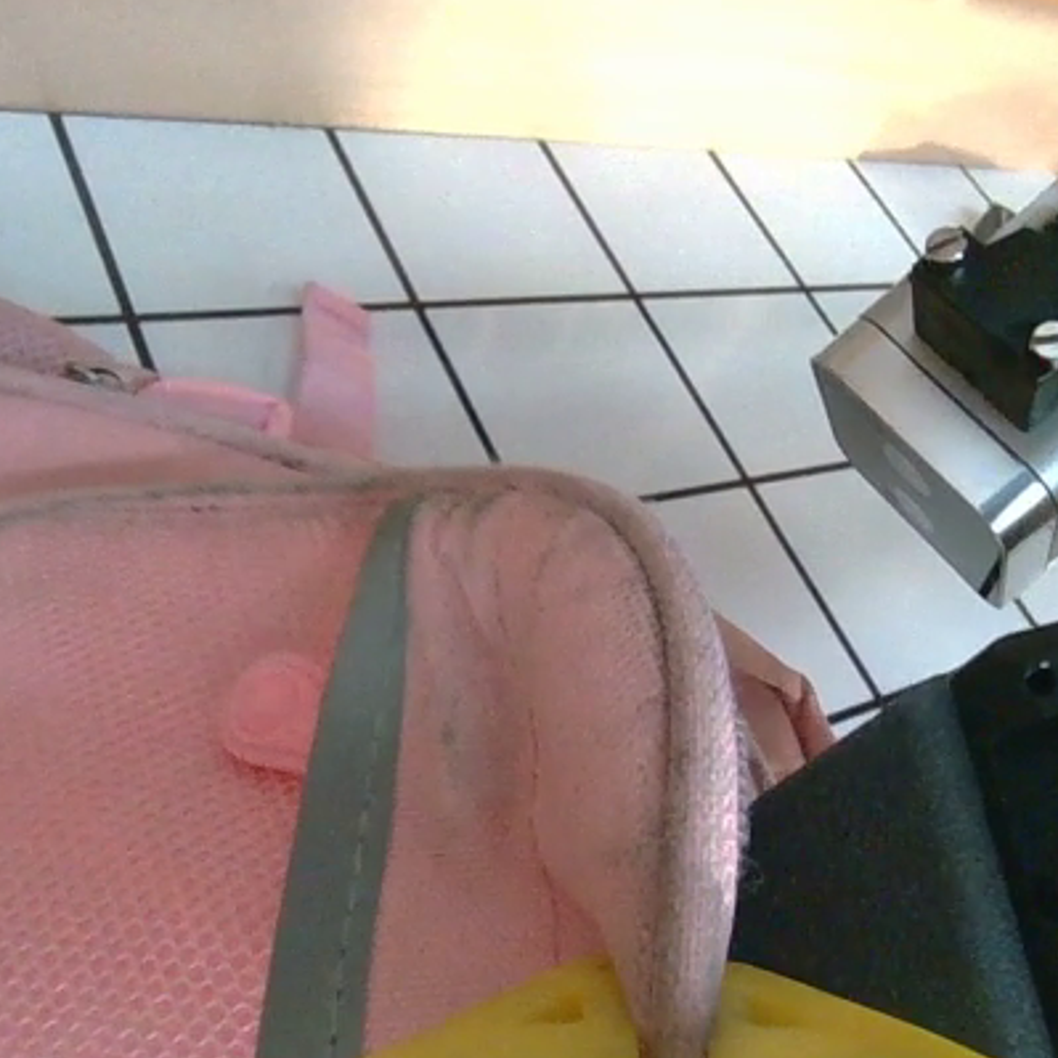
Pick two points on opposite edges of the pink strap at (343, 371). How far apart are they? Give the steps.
Actual size ≈ 2.5 cm
Edge pixels: (298, 371), (372, 371)
Apparent size = 372 − 298 = 74 px
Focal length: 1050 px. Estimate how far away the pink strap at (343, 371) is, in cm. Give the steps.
Distance from the camera = focal length × actual size / apparent size = 1050 × 2.5 / 74 = 35.5 cm
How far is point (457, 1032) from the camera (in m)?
0.077
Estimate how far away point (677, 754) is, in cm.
9.5
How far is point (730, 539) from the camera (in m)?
0.390
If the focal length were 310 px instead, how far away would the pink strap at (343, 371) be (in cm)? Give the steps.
Distance from the camera = focal length × actual size / apparent size = 310 × 2.5 / 74 = 10.5 cm
